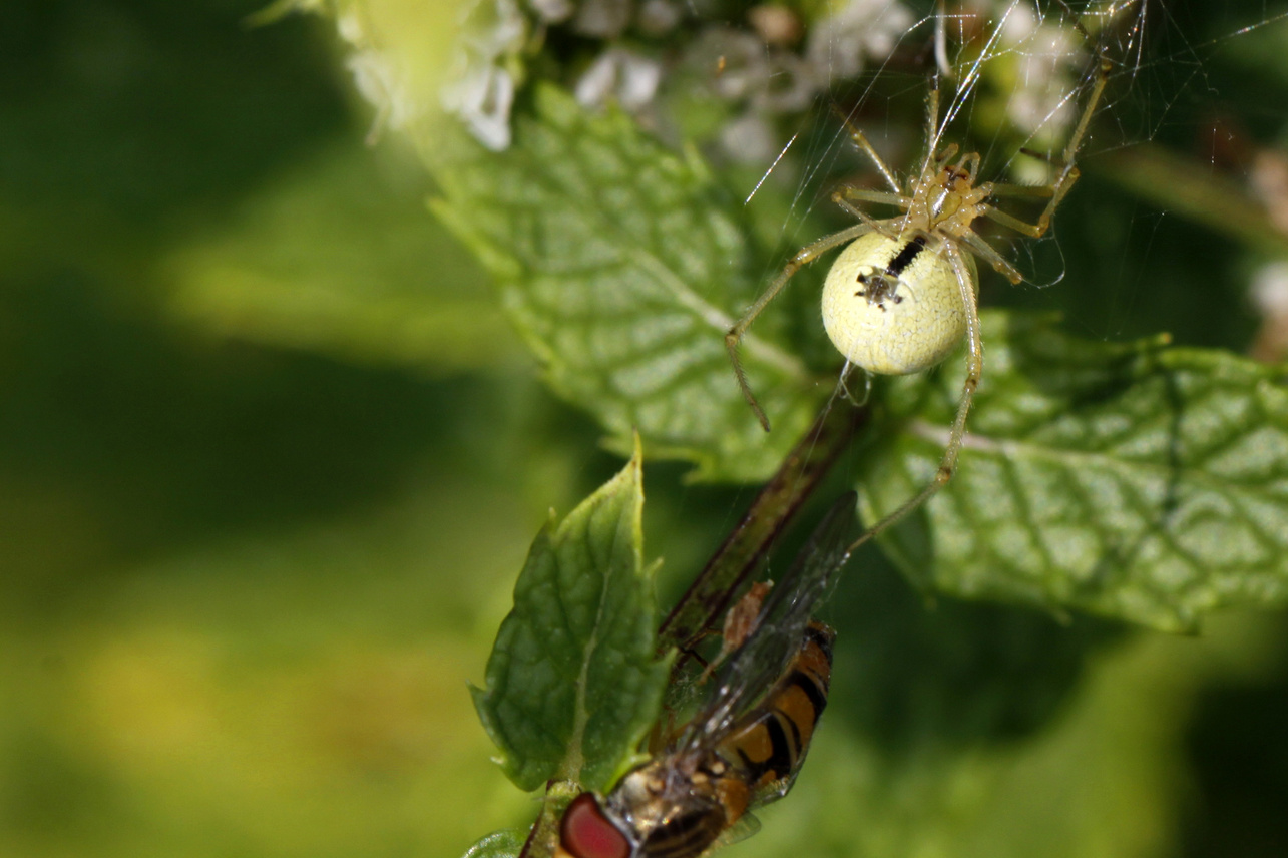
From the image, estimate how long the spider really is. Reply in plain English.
It comes to about 1.4 cm.
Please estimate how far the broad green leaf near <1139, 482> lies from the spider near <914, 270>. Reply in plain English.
0.9 cm
